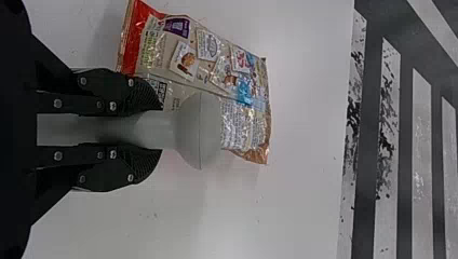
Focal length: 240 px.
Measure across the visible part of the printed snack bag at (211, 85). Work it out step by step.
Actual size ≈ 21.1 cm
Edge pixels: (122, 34), (270, 120)
Size in pixels = √((270 - 122)² + (120 - 34)²) = 171 px
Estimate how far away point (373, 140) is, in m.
2.086
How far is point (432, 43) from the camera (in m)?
3.255
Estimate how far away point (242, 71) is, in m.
0.313
